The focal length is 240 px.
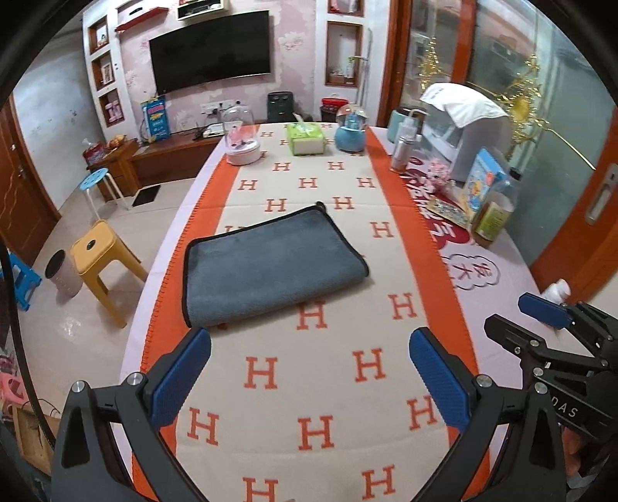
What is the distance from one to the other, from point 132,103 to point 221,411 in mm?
2713

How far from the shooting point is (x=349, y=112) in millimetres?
603

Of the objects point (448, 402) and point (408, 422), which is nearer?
point (448, 402)

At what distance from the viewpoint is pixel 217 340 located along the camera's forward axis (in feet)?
1.05

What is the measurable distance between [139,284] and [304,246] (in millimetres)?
1342

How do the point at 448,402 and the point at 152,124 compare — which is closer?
the point at 448,402

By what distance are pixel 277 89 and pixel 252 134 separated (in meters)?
1.58

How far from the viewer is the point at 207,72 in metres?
1.42

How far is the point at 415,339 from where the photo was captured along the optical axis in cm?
10.2

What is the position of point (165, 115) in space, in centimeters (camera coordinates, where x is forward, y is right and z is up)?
(166.5, -137.6, 141.6)

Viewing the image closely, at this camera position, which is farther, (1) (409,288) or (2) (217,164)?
(2) (217,164)

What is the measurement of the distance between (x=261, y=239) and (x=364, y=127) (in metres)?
0.51

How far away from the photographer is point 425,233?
0.47 metres

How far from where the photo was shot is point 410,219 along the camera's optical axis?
495mm

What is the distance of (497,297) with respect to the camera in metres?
0.37

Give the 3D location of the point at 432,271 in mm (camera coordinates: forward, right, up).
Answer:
(406, 237, -18)

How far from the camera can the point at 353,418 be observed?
256 millimetres

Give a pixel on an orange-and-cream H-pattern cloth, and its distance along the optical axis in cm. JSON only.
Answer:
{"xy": [321, 371], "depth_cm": 29.9}
